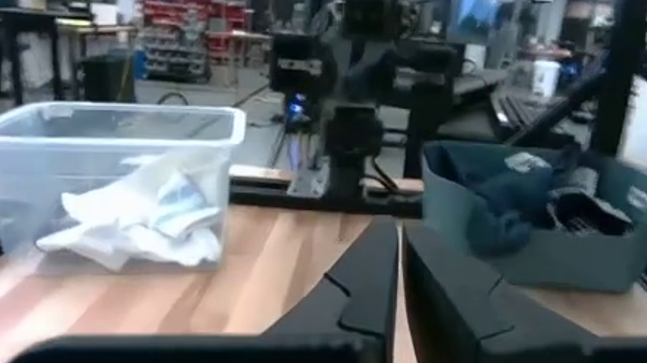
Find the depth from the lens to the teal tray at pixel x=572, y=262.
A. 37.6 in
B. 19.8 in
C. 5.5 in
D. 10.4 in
B

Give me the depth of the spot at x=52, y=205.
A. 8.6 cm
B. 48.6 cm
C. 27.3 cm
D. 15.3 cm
B

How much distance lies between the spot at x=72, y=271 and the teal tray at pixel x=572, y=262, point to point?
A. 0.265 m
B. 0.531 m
B

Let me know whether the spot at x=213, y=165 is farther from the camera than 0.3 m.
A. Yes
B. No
A

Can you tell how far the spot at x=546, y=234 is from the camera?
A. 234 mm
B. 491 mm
B

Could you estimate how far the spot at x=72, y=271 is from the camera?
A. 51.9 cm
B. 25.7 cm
A

